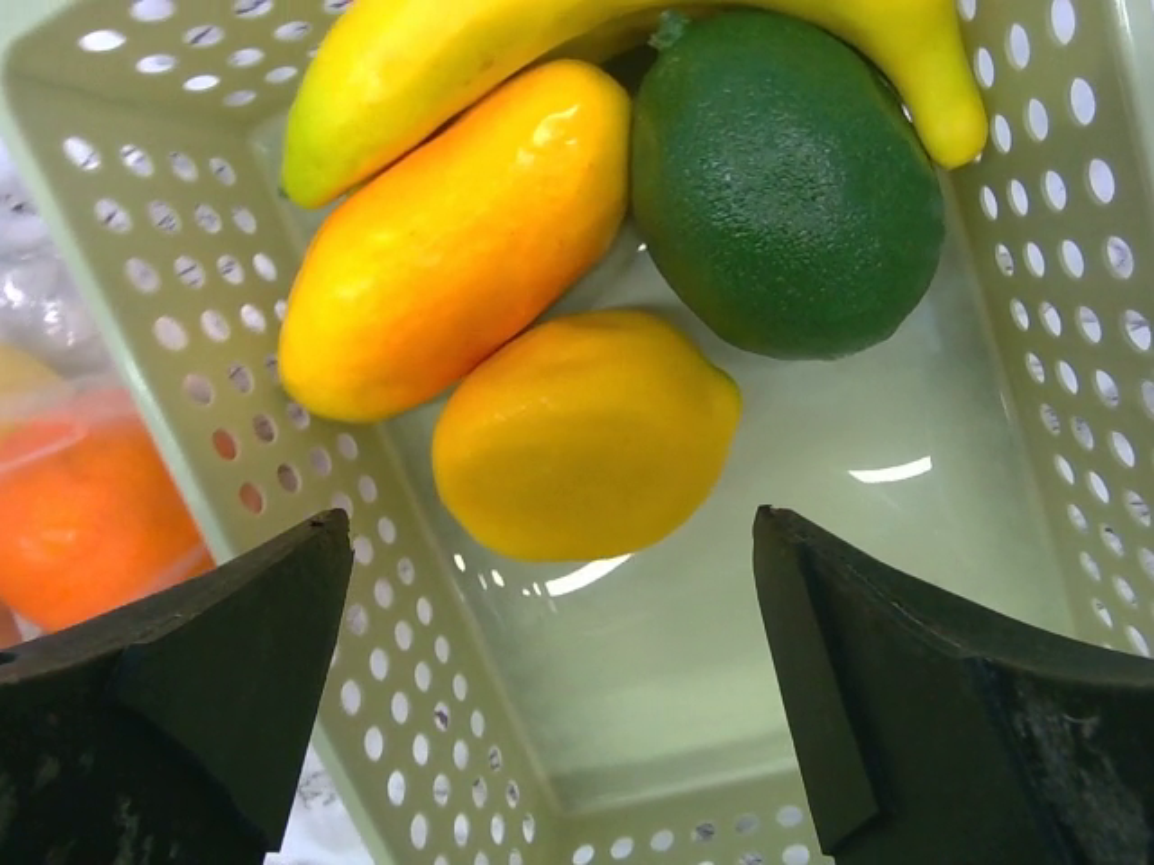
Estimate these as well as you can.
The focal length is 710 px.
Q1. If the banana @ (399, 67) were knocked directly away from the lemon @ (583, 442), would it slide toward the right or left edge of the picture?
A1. left

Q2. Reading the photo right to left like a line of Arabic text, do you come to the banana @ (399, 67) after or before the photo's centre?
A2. after

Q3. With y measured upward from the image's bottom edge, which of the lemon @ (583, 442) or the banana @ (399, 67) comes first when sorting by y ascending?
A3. the lemon

